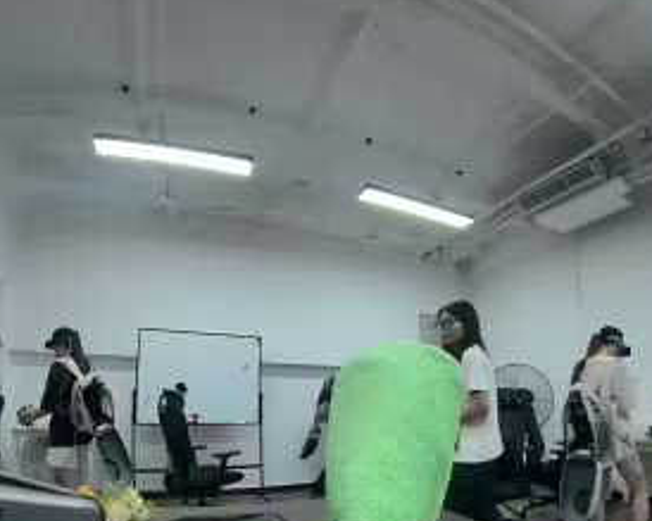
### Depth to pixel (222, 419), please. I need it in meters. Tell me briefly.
From the viewpoint of this photo, pixel (222, 419) is 3.167m away.

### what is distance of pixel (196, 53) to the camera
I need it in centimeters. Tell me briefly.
The range from the camera to pixel (196, 53) is 253.8cm.

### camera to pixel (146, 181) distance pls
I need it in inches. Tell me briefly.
In camera coordinates, pixel (146, 181) has a depth of 143.5in.

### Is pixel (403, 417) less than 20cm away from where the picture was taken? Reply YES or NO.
YES.

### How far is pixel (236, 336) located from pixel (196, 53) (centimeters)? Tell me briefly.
Taking depth into account, pixel (236, 336) and pixel (196, 53) are 245.1cm apart.

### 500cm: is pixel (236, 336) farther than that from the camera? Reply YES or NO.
NO.

